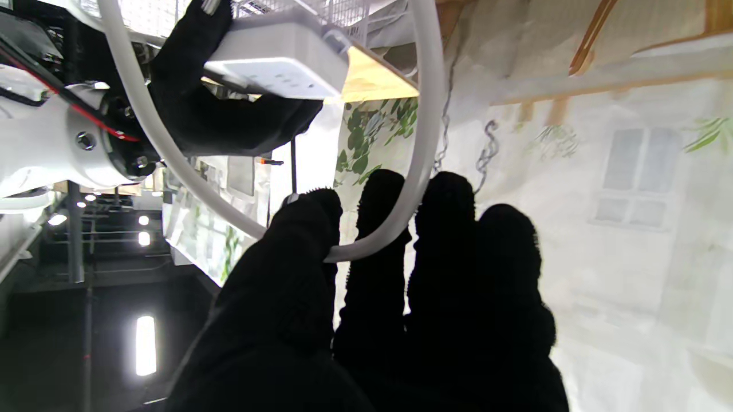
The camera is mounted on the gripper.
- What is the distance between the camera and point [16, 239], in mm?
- Around 4590 mm
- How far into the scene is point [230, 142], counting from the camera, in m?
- Around 0.23 m
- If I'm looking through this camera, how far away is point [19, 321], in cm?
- Around 392 cm
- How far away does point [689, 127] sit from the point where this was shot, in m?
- Around 0.42 m
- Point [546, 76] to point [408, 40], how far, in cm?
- Around 45 cm
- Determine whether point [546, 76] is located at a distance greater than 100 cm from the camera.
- No
